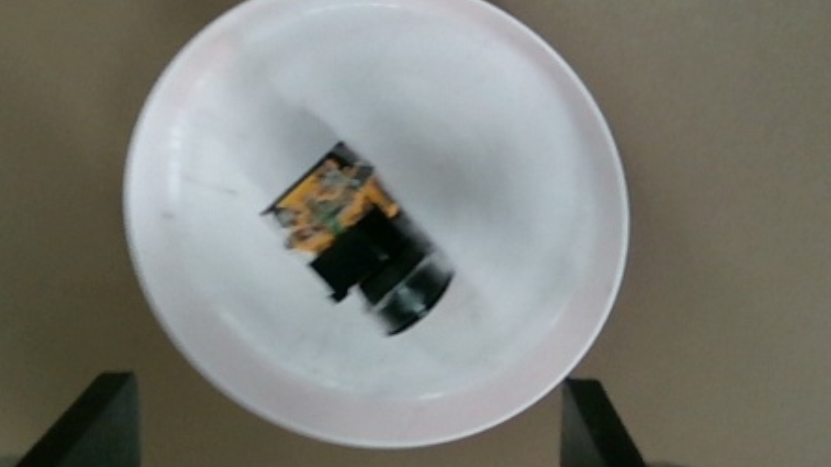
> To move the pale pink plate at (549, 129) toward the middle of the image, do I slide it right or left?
left
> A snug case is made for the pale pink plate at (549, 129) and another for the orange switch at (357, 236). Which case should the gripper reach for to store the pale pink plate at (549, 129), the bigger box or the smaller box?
the bigger box
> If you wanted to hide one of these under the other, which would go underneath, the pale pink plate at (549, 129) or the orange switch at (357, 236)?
the orange switch
